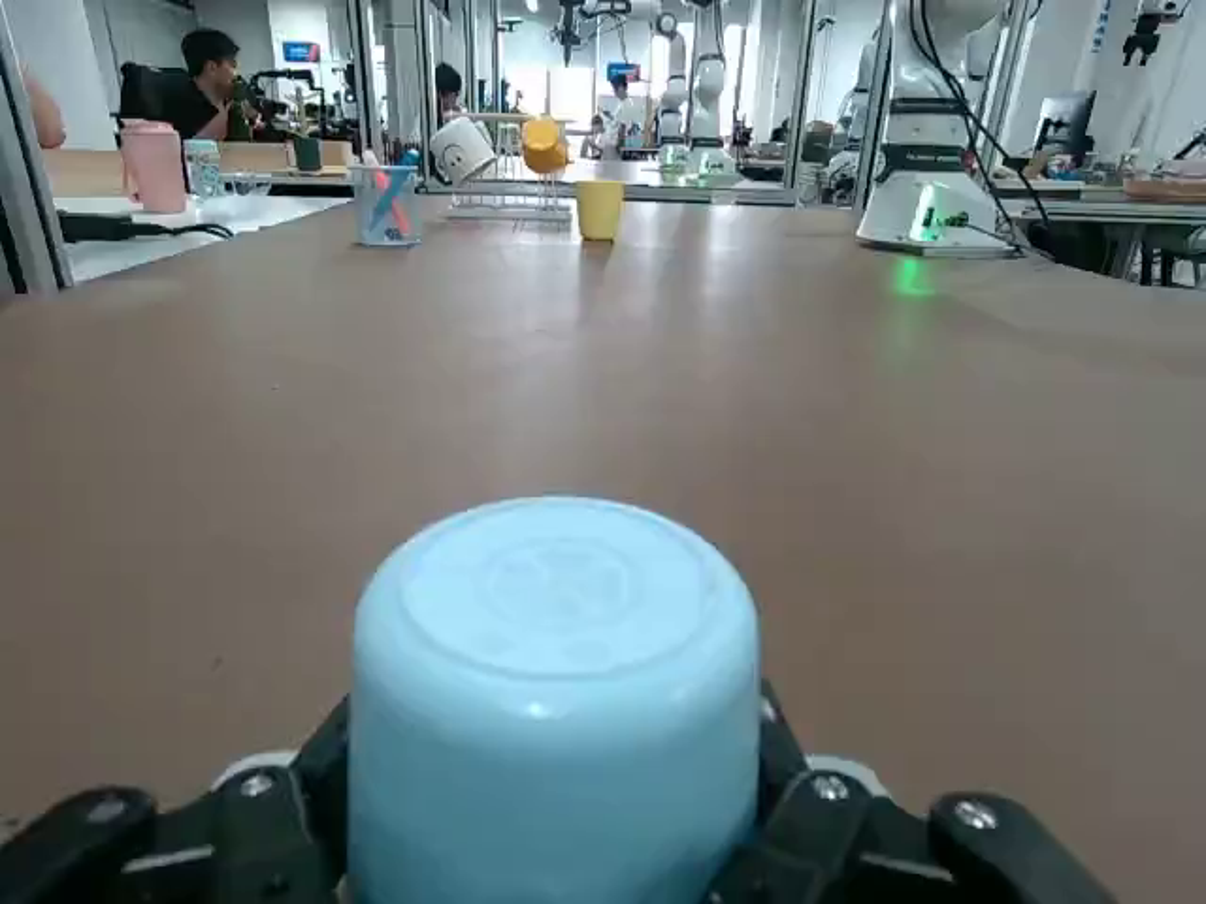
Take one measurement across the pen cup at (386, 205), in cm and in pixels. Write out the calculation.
Actual span ≈ 7.7 cm
Endpoints: (356, 208), (414, 203)
Span in pixels = √((414 − 356)² + (208 − 203)²) = 58 px
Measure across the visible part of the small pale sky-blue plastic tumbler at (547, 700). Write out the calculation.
Actual span ≈ 5.5 cm
Endpoints: (353, 700), (758, 700)
Span in pixels = 758 − 353 = 405 px
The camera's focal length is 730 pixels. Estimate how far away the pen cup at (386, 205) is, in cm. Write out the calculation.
Distance = focal length × actual span ÷ span in pixels = 730 × 7.7 ÷ 58 = 96.9 cm
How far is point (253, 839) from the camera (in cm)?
8.5
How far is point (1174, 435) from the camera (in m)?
0.409
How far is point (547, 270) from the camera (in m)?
0.835
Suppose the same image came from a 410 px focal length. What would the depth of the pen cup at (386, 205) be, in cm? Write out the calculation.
Distance = focal length × actual span ÷ span in pixels = 410 × 7.7 ÷ 58 = 54.4 cm
